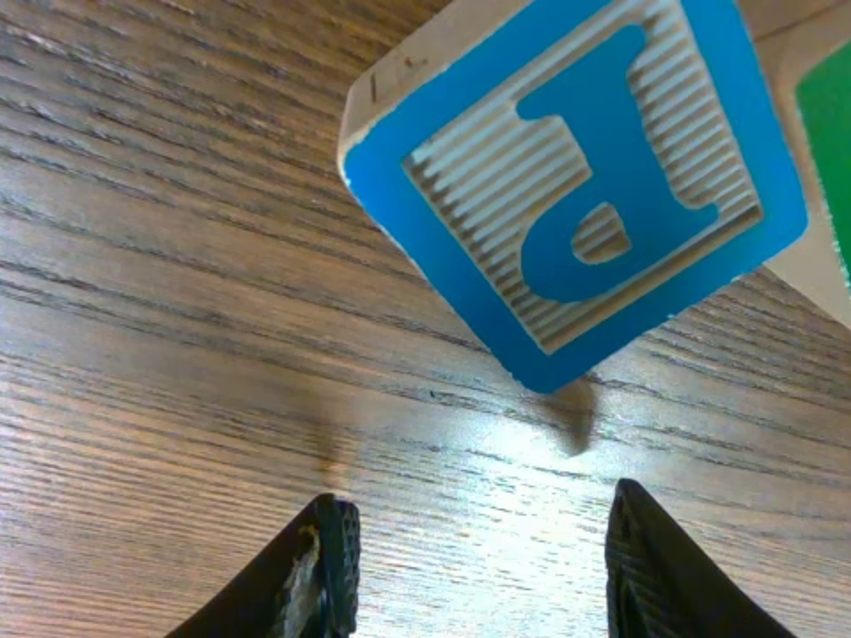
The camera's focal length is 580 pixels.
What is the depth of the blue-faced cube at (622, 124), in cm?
4.3
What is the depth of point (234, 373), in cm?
8.6
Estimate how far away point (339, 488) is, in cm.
10.0
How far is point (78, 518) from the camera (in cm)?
9.6
